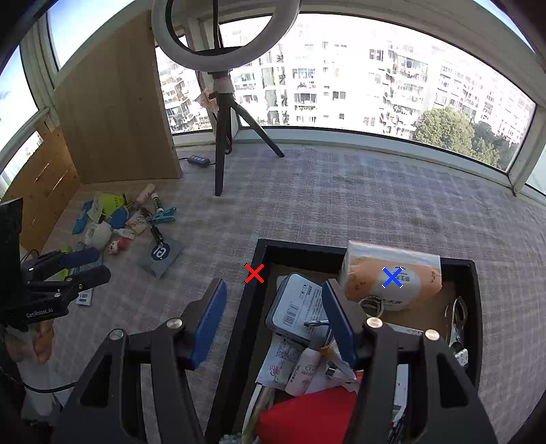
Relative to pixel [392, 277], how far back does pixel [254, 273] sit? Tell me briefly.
Around 6.4 cm, I think.
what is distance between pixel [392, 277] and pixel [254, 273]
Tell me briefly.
Roughly 14.9 cm in a straight line.
